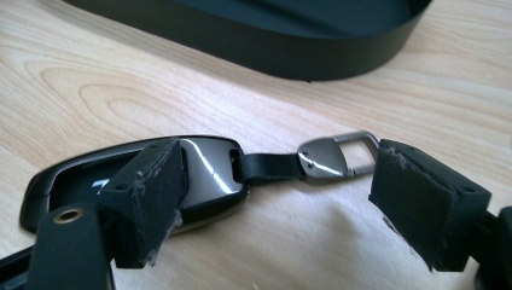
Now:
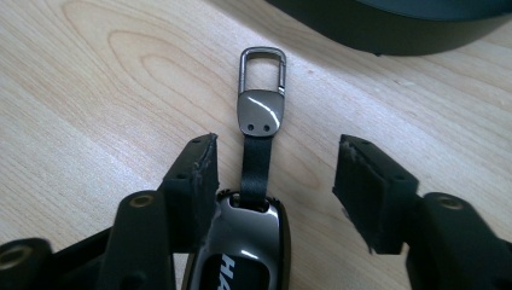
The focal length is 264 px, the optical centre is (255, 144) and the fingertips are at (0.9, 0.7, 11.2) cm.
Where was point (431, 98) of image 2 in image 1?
[359, 106]
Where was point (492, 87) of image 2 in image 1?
[405, 95]
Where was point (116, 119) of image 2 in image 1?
[77, 151]
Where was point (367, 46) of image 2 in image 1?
[299, 75]
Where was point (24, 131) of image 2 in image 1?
out of view
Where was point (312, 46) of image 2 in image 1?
[256, 81]
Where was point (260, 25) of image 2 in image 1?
[211, 72]
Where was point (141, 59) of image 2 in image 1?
[108, 103]
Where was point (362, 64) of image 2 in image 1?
[299, 89]
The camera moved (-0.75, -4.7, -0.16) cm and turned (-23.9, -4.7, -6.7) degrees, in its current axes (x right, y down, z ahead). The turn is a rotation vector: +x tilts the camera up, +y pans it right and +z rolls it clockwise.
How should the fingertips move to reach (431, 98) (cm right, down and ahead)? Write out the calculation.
In image 1: (359, 106)
Lens distortion: small
With the camera's turn undone = (359, 106) rotated by (23.9, 4.7, 6.7) degrees = (416, -8)
Shift in y = -8 - 98 = -106 px
Pixels from centre = -8 - 144 = -152 px
Depth = (focal length * move down - pixels from centre * move ahead) / shift = (264 * (-4.7) - (-152) * (-0.16)) / (-106) = (-1240.8 - 24.32) / (-106) = -1265.12 / (-106) = 11.9 cm
Right of the camera = (x - centre x) * depth / focal length = (431 - 255) * 11.9 / 264 = 7.9 cm
Down from the camera = (y - centre y) * depth / focal length = (98 - 144) * 11.9 / 264 = -2.1 cm
From the fingertips = (right, down, depth) - fingertips = (7.9, -2.1, 11.9) - (0.9, 0.7, 11.2) = (7.0, -2.8, 0.7) cm
Between the fingers? no
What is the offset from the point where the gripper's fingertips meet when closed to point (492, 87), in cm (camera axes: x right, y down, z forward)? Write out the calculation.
In image 1: (405, 95)
Lens distortion: small
With the camera's turn undone = (405, 95) rotated by (23.9, 4.7, 6.7) degrees = (480, -18)
Shift in y = -18 - 87 = -105 px
Pixels from centre = -18 - 144 = -162 px
Depth = (focal length * move down - pixels from centre * move ahead) / shift = (264 * (-4.7) - (-162) * (-0.16)) / (-105) = (-1240.8 - 25.92) / (-105) = -1266.72 / (-105) = 12.1 cm
Right of the camera ≈ 11.0 cm
Down from the camera ≈ -2.7 cm
From the fingertips = (right, down, depth) - fingertips = (11.0, -2.7, 12.1) - (0.9, 0.7, 11.2) = (10.1, -3.4, 0.9) cm
Between the fingers? no
